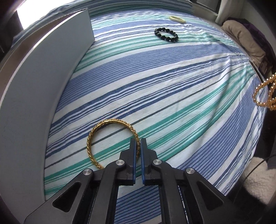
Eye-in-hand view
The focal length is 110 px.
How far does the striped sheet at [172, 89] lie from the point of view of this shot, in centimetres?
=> Around 15.9 cm.
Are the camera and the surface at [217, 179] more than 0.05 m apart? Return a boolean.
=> True
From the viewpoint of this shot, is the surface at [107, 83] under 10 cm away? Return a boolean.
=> False
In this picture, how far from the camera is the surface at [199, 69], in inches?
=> Around 7.2 in.
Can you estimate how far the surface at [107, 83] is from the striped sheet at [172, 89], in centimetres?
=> Around 10.4 cm.
